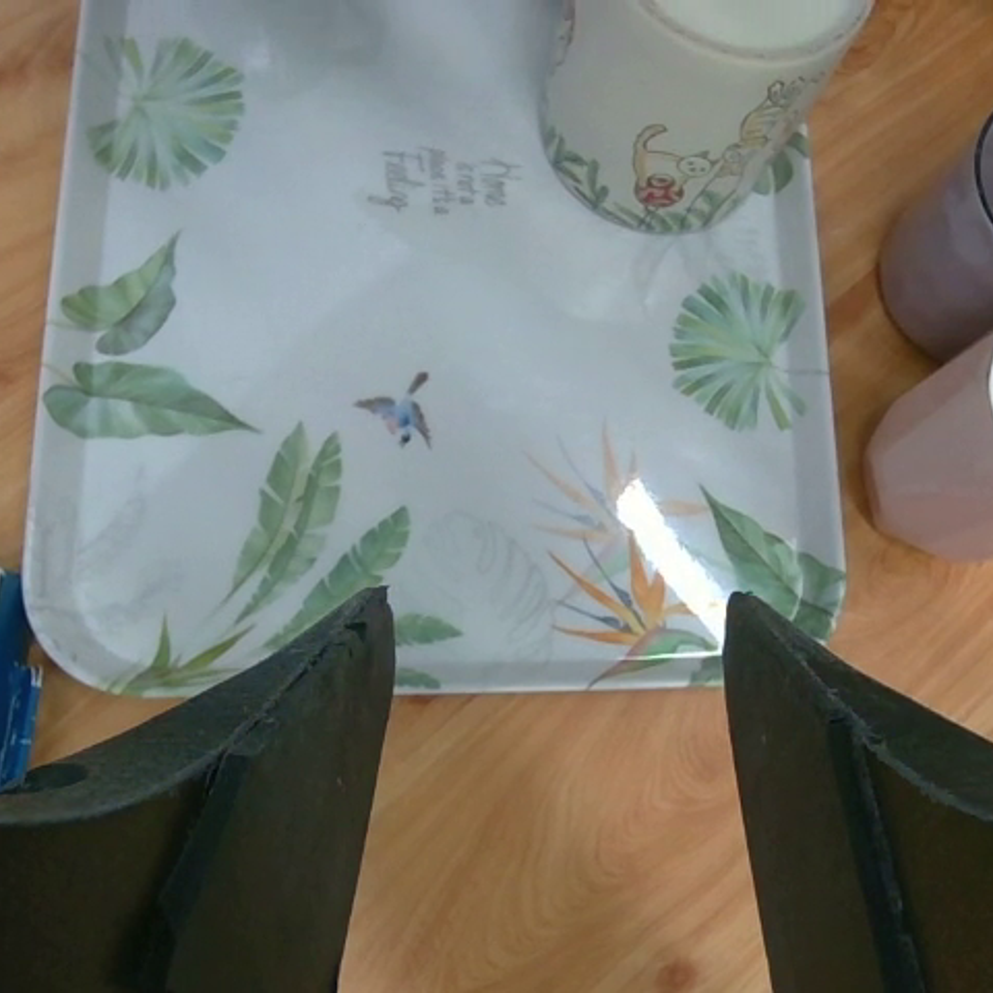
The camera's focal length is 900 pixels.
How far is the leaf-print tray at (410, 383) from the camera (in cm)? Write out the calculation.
Actual size ≈ 30.7 cm
Opposite edges: (46, 347), (824, 347)
Apparent size = 824 - 46 = 778 px
Depth = focal length · actual size / apparent size = 900 · 30.7 / 778 = 35.5 cm
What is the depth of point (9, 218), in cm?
35.6
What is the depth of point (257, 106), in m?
0.375
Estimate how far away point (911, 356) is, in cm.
40.5
